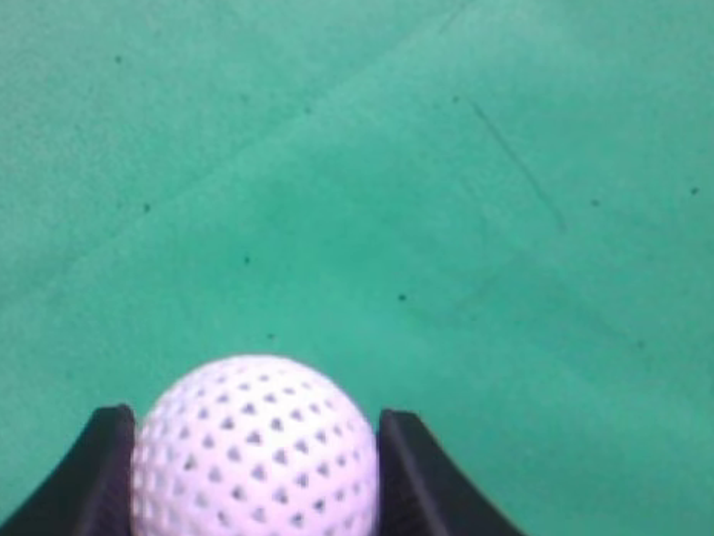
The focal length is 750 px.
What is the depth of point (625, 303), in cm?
14.8
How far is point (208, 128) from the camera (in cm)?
14.3
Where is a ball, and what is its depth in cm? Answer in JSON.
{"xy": [255, 492], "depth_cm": 9.7}
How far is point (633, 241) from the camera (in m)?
0.15
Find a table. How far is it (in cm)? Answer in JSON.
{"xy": [218, 115], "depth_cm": 14.3}
